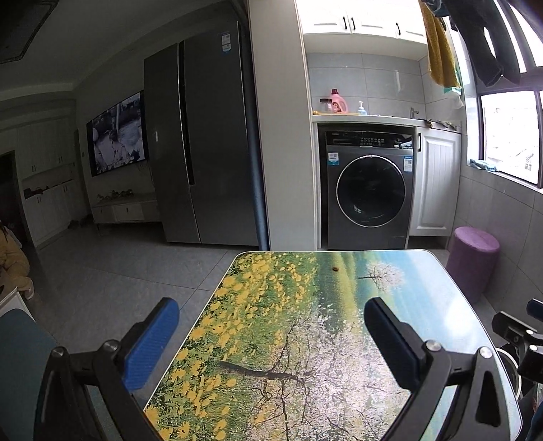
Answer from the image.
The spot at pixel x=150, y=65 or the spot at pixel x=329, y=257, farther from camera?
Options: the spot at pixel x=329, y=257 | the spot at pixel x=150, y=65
the spot at pixel x=150, y=65
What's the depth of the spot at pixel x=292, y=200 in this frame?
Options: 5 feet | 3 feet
5 feet
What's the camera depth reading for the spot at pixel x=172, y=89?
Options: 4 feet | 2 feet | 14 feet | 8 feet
4 feet
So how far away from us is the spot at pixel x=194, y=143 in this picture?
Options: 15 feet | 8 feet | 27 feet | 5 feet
5 feet
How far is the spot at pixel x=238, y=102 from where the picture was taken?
4 feet
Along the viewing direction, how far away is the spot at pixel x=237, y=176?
5 feet
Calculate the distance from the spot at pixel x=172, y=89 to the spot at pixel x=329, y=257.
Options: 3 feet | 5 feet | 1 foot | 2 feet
5 feet
